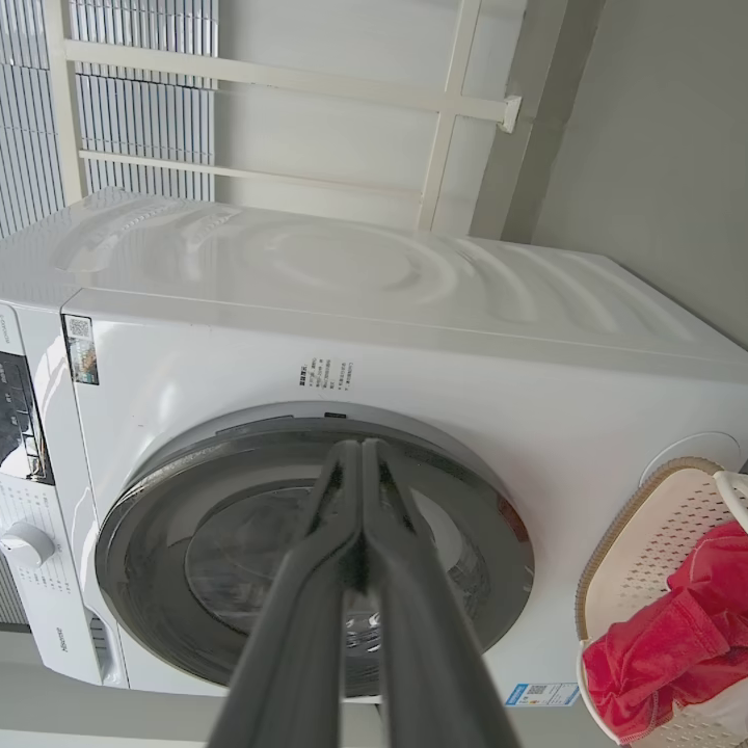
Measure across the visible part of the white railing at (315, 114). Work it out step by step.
Actual size ≈ 98.9 cm
Edges: (53, 114), (516, 114)
Size in the image = 516 - 53 = 463 px
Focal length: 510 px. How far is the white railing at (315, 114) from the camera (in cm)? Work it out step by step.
Depth = focal length × actual size / size in the image = 510 × 98.9 / 463 = 108.9 cm
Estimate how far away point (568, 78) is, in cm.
96.6
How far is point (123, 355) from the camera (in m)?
0.448
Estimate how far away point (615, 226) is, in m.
0.815
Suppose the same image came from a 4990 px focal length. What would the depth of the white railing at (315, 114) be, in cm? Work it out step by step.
Depth = focal length × actual size / size in the image = 4990 × 98.9 / 463 = 1065.9 cm
